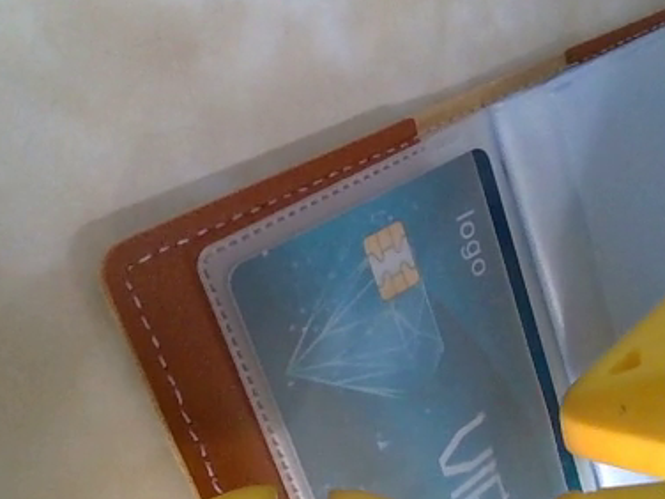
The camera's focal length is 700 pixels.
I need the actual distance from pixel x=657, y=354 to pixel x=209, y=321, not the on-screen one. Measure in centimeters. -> Approximately 7.7 cm
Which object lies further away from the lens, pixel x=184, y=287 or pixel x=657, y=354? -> Pixel x=657, y=354
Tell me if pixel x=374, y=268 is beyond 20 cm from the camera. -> Nope
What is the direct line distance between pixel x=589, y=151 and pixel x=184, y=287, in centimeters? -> Approximately 8.7 cm
